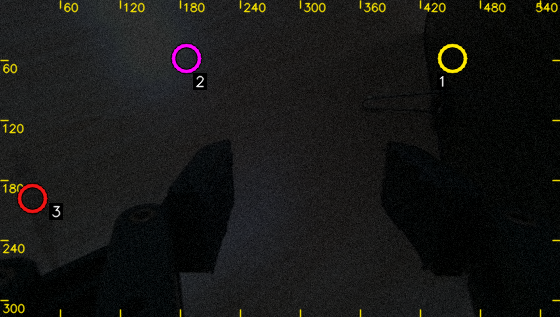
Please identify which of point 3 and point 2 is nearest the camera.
Point 3

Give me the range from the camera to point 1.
24.9 centimeters

